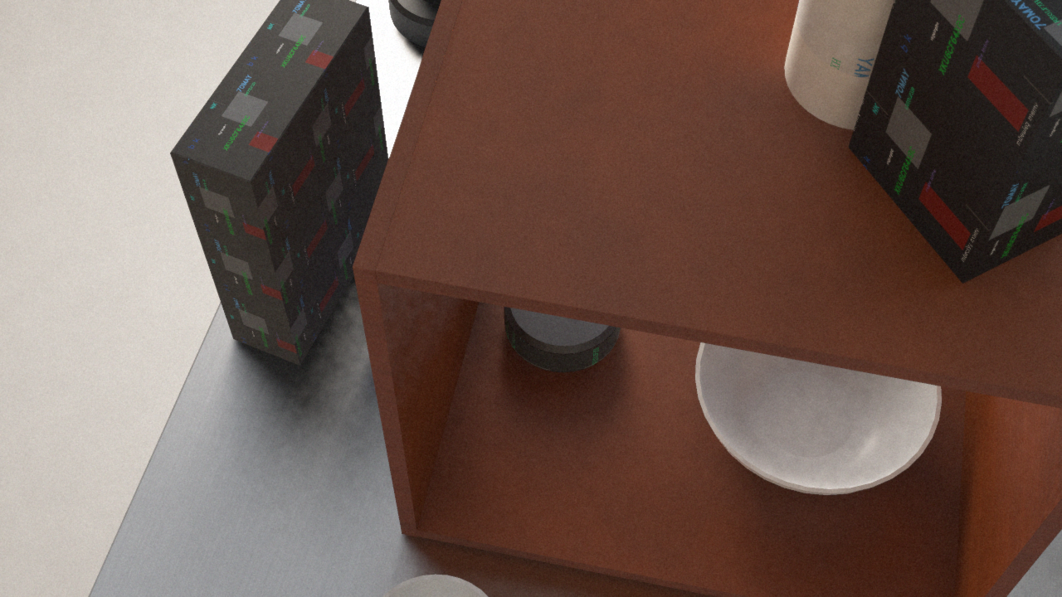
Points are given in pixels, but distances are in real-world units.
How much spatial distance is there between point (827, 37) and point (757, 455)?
0.368 meters

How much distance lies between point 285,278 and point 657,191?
33.3 centimetres

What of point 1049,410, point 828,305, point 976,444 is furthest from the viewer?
point 976,444

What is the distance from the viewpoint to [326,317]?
1055 mm

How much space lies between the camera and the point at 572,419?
100.5 centimetres

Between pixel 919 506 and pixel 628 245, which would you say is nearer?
pixel 628 245

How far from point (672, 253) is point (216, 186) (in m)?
0.319

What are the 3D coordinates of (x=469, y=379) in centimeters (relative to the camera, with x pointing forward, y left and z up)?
(102.1, 4.4, -5.8)

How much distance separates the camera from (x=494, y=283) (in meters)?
0.685

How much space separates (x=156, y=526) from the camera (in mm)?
972

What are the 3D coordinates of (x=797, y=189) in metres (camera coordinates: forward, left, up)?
(0.716, -0.134, 0.055)

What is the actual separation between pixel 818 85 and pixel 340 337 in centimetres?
45.7

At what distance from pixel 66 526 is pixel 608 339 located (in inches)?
34.30

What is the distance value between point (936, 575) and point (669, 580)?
0.178m

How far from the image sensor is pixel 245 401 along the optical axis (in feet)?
3.358

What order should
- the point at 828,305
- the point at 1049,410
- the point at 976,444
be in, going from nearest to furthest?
the point at 828,305 → the point at 1049,410 → the point at 976,444

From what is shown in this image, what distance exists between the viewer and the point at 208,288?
1.785m

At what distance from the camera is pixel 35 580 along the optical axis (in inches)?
62.26

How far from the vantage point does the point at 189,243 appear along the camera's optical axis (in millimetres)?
1822

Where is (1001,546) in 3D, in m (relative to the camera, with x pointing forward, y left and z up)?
(0.838, -0.277, -0.146)

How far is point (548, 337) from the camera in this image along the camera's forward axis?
0.999 metres

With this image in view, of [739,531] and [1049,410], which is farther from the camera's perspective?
[739,531]
